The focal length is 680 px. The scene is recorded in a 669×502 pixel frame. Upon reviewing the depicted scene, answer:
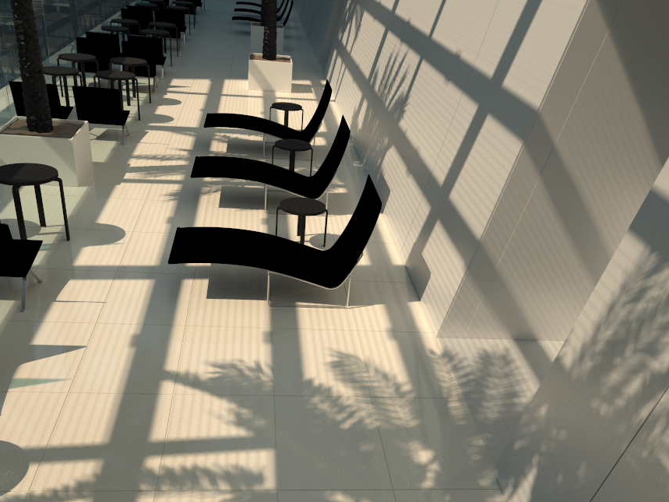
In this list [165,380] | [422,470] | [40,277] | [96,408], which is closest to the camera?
[422,470]

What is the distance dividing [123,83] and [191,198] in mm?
7481

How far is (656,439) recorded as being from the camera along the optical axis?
3394mm

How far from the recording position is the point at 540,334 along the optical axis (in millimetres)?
6786

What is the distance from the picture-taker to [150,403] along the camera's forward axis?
5.31m

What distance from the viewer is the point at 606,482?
366cm

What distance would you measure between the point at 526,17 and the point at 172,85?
1120 cm

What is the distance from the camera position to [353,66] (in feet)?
49.6

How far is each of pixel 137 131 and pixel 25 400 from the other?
26.6 feet

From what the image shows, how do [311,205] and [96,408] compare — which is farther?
[311,205]

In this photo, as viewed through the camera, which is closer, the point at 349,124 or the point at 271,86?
the point at 349,124

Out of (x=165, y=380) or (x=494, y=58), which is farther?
(x=494, y=58)

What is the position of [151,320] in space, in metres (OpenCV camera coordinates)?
(-1.76, 0.67, 6.53)

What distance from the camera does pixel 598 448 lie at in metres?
3.81

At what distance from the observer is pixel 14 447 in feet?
15.4

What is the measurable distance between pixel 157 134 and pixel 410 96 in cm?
489

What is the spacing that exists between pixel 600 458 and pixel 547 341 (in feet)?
10.3

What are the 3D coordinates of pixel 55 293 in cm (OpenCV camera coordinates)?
(-278, 43, 685)

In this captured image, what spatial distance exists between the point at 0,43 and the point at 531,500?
36.8ft

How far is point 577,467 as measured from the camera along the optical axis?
3.94m

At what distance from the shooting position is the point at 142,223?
8.71 m

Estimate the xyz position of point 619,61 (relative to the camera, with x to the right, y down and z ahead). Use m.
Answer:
(2.30, -1.50, 5.80)

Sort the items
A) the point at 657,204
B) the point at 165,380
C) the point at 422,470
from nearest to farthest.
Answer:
1. the point at 657,204
2. the point at 422,470
3. the point at 165,380
